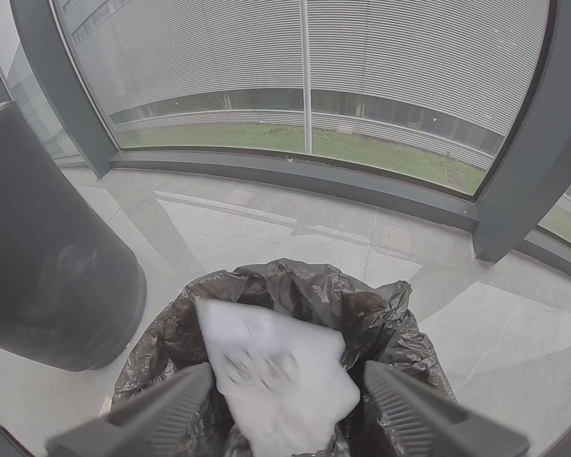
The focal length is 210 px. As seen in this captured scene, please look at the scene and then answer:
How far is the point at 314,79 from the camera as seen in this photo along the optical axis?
0.438 meters

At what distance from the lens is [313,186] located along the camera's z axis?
55.5cm

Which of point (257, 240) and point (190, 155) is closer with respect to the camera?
point (257, 240)

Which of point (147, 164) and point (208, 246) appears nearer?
point (208, 246)

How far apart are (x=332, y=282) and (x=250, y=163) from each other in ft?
1.747

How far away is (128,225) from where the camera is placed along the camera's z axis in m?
0.566

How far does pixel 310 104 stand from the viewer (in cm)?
48.4

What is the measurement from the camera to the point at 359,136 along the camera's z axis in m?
0.496

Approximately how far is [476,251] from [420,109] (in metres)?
0.345

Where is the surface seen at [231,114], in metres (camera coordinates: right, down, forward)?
(-0.152, -0.330, 0.575)

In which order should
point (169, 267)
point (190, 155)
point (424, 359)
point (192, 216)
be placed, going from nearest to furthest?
point (424, 359) < point (169, 267) < point (192, 216) < point (190, 155)

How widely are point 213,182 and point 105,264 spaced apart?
1.344 feet

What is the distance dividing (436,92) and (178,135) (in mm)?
768

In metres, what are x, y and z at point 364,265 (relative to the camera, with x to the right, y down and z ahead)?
(0.162, 0.073, 0.415)

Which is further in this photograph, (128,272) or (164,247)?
(164,247)

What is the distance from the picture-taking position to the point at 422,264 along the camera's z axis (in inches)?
15.82

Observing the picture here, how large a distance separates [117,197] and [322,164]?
0.751 metres

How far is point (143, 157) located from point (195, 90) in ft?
1.280

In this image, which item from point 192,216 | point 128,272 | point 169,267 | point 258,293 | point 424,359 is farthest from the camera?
point 192,216

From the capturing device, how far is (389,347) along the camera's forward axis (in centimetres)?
11.8

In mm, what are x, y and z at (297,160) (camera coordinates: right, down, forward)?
(33, -189, 590)

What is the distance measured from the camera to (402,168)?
1.654 feet

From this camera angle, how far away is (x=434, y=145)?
1.404 ft
